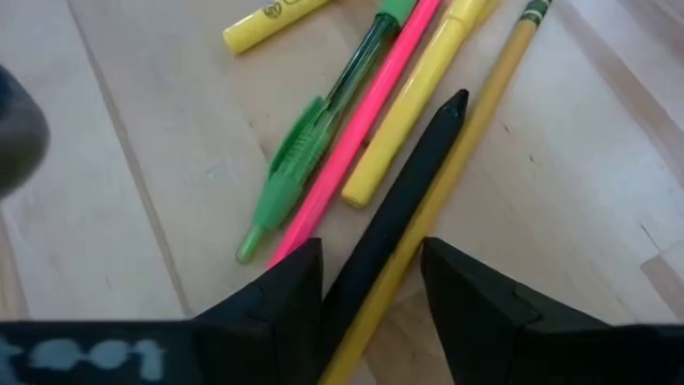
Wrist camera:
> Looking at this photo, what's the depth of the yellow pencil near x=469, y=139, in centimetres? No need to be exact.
10 centimetres
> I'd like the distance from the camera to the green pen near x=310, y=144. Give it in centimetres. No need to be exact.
10 centimetres
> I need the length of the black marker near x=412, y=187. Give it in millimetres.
83 millimetres
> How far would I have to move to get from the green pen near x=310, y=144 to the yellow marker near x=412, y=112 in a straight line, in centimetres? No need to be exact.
3 centimetres
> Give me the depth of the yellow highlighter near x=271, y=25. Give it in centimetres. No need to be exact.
11 centimetres
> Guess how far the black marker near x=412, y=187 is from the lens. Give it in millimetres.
99 millimetres
